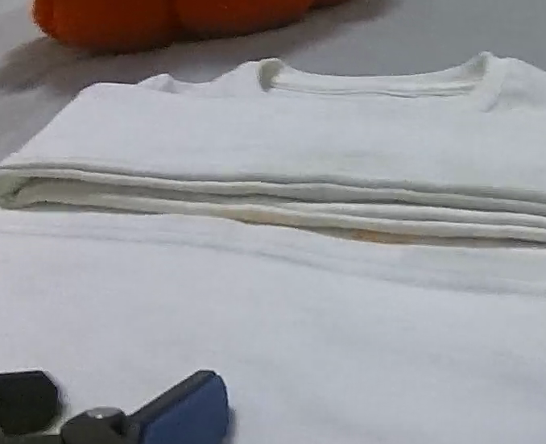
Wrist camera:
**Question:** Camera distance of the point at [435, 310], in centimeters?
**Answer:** about 17.7 centimeters

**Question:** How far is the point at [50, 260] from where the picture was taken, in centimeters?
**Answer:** about 24.1 centimeters

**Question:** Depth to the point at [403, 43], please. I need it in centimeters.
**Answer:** about 42.6 centimeters

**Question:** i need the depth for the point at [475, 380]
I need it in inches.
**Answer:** about 6.0 inches

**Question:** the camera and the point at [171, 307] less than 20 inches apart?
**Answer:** yes

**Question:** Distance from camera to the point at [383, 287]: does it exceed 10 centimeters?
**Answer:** yes

